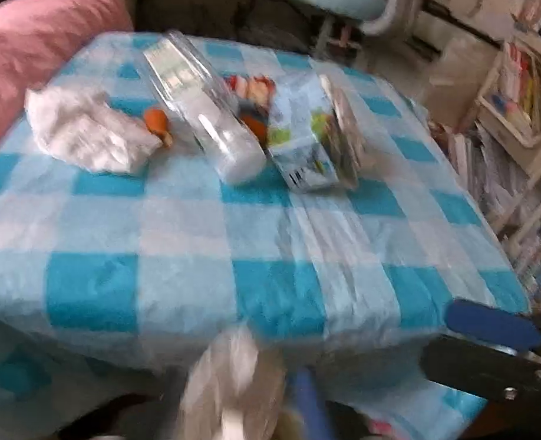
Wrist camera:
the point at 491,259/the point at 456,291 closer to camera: The point at 456,291.
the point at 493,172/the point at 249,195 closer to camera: The point at 249,195.
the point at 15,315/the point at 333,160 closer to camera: The point at 15,315.
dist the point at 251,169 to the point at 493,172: 892 mm.
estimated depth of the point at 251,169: 270 mm.
